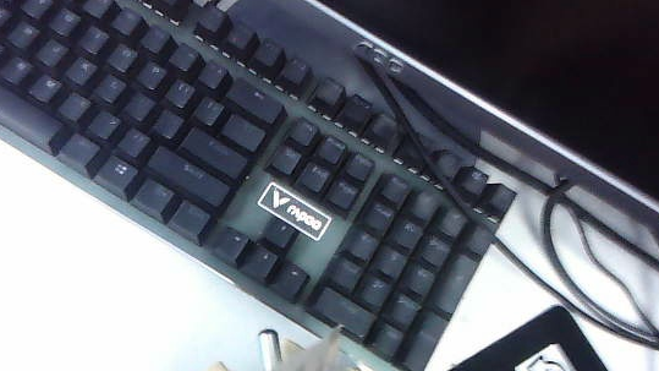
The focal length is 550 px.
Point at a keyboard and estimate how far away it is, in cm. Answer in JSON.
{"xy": [152, 98], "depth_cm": 32.5}
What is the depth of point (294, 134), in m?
0.326
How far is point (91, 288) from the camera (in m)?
0.328
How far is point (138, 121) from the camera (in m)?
0.318
